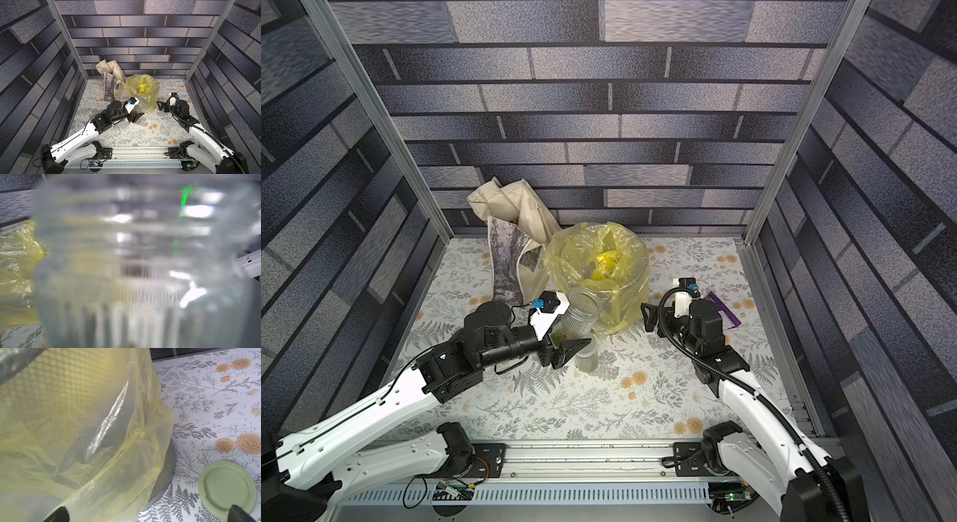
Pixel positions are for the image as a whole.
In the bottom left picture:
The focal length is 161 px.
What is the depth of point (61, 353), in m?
0.082
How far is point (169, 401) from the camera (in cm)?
40.6
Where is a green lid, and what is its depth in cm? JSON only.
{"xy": [227, 486], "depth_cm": 24.3}
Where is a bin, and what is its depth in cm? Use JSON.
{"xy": [63, 364], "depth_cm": 8.4}
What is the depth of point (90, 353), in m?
0.092
